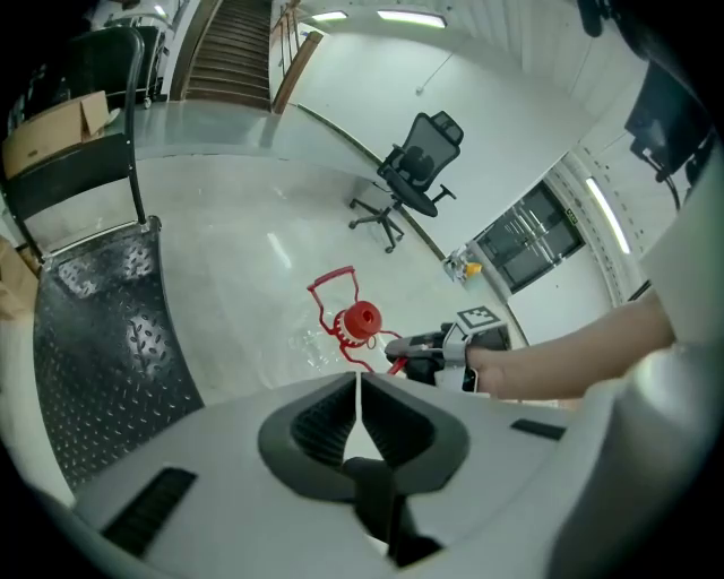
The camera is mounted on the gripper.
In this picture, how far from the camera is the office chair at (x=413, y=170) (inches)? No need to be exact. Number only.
52
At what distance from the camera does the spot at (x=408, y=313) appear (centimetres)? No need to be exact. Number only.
117
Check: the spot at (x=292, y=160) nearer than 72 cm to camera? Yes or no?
No
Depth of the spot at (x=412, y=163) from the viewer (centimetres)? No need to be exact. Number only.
127
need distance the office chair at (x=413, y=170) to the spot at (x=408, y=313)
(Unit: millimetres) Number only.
1257
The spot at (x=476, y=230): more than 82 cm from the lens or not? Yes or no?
Yes
